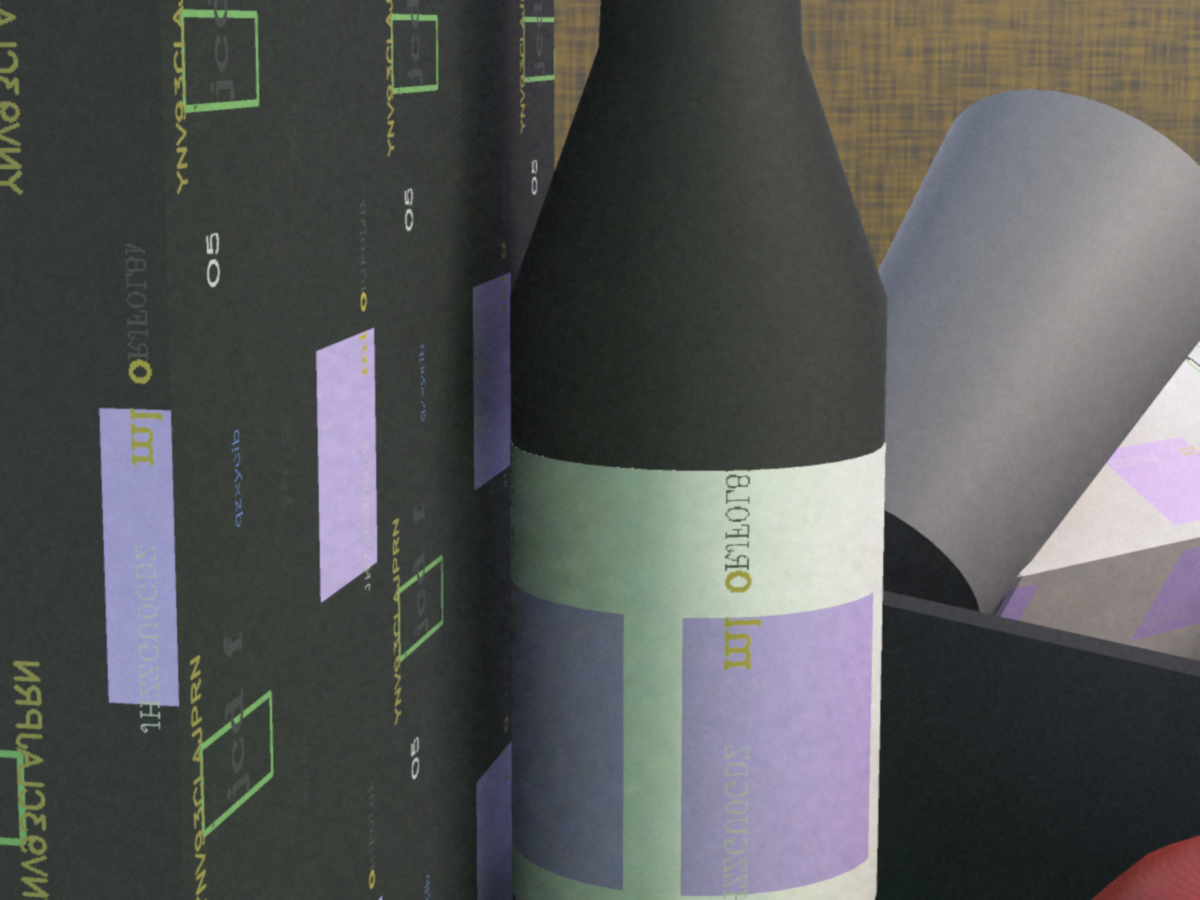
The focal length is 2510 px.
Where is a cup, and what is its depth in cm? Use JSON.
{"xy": [1026, 330], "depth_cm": 53.7}
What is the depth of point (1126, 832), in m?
0.428
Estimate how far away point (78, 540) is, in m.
0.276
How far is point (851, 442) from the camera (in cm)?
38.4
